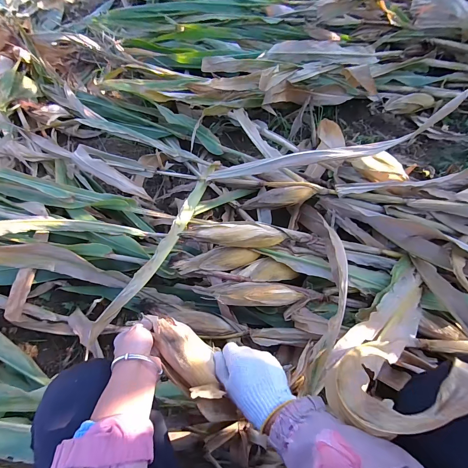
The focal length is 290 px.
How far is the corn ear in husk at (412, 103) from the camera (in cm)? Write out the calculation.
Edge pixels: (384, 108), (434, 99)
True size ≈ 20.0 cm
Apparent size = √((434 - 384)² + (108 - 99)²) = 51 px
Depth = focal length · true size / apparent size = 290 · 20.0 / 51 = 113.7 cm
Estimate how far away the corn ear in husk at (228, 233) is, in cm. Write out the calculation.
Edge pixels: (181, 235), (286, 235)
True size ≈ 27.7 cm
Apparent size = 286 - 181 = 105 px
Depth = focal length · true size / apparent size = 290 · 27.7 / 105 = 76.5 cm
